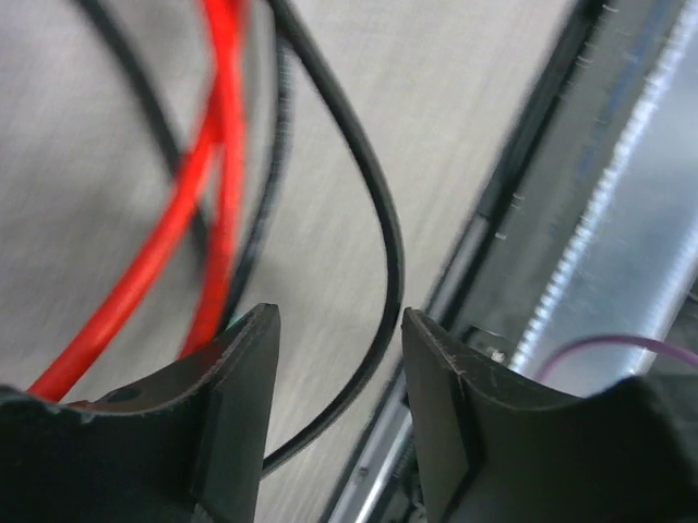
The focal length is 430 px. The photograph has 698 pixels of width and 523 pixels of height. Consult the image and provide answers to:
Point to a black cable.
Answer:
[394, 241]

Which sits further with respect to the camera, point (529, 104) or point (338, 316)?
point (529, 104)

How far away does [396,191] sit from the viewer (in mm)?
213

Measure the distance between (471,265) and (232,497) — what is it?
23.2 centimetres

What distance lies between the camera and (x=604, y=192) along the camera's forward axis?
1.190ft

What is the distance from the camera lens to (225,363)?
0.094m

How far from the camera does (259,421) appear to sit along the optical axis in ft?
0.372

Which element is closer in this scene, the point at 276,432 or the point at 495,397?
the point at 495,397

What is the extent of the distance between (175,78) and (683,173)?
56.5 centimetres

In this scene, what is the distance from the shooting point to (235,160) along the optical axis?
105 millimetres

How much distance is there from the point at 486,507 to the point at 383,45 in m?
0.173

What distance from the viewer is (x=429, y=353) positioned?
103 millimetres

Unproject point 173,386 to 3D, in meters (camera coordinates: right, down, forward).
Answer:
(-0.033, 0.023, 0.080)

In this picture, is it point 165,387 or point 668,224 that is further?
point 668,224

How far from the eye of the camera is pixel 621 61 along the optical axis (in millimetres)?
313

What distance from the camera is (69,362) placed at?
85 millimetres

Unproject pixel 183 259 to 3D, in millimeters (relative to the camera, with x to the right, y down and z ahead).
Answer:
(-61, -1, 155)
